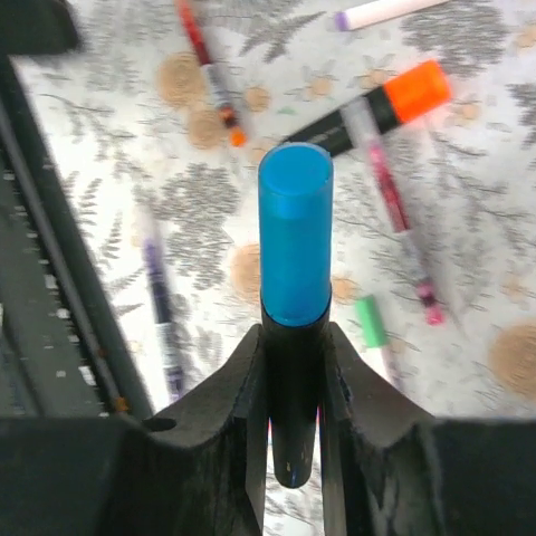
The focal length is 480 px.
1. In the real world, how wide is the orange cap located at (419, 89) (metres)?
0.035 m.
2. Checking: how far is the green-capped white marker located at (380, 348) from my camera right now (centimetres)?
29.0 cm.
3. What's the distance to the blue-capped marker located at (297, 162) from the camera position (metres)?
0.095 m.
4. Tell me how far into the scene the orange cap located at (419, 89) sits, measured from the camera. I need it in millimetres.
286 mm.
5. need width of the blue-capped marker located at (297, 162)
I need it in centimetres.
1.5 cm.
